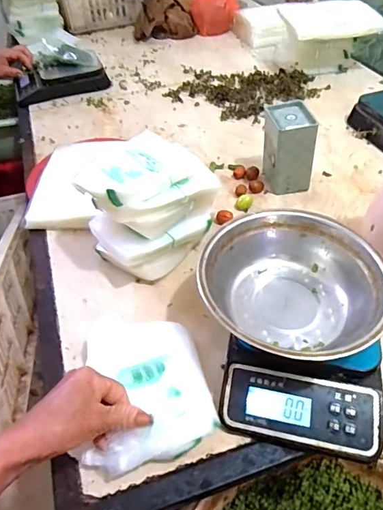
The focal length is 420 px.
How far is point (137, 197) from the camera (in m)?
0.51
